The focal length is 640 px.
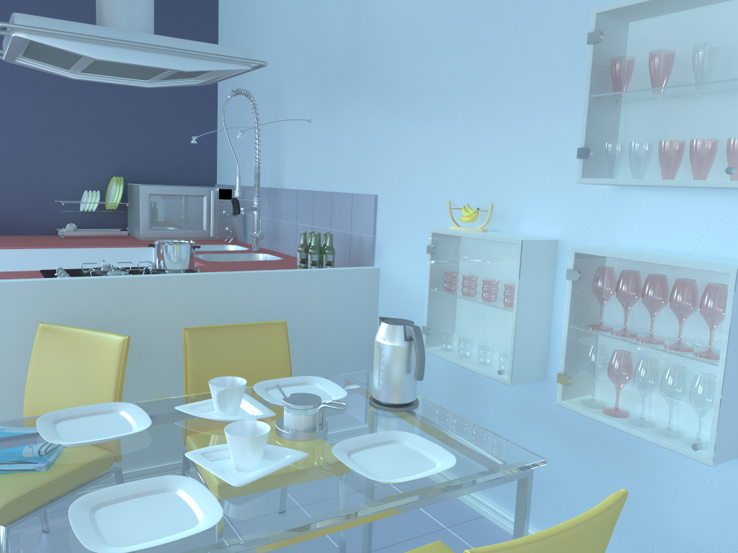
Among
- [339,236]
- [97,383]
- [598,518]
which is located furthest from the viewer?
[339,236]

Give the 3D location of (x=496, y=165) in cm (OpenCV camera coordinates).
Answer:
(44, -38, 220)

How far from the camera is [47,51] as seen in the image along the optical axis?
7.57ft

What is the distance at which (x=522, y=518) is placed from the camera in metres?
1.43

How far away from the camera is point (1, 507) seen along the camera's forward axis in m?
1.09

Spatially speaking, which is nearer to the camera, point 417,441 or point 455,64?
point 417,441

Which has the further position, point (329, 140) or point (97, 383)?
point (329, 140)

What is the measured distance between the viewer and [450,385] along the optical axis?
2459 millimetres

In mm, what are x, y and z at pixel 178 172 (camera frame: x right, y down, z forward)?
(-1336, -730, 4478)

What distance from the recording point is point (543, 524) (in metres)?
2.08

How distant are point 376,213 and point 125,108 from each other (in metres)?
2.31

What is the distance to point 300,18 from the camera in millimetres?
3404

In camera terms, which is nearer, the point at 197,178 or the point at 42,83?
the point at 42,83

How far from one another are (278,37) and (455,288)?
2205 mm

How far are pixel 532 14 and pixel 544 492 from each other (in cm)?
154

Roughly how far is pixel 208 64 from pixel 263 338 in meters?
1.04

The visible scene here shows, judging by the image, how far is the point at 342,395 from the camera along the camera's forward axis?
66.5 inches

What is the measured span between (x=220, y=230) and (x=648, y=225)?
10.3ft

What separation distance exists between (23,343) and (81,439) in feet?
3.07

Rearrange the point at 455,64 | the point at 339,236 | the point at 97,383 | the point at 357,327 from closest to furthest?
the point at 97,383 → the point at 455,64 → the point at 357,327 → the point at 339,236

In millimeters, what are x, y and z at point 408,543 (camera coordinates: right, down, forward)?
(132, 879, 2105)

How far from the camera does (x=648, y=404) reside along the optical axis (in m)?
1.56

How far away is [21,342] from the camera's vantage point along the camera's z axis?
2.12 metres
